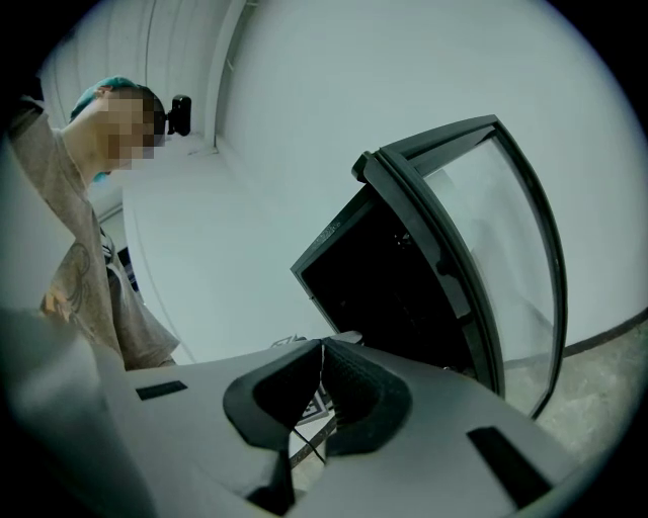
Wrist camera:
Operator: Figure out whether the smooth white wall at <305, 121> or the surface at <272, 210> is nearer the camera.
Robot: The smooth white wall at <305, 121>
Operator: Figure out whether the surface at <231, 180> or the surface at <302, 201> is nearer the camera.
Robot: The surface at <302, 201>
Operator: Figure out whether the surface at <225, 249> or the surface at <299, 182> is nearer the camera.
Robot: The surface at <299, 182>
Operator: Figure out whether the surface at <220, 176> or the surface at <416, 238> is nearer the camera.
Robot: The surface at <416, 238>
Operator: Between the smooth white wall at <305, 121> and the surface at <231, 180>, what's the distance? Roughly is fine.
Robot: 90 centimetres
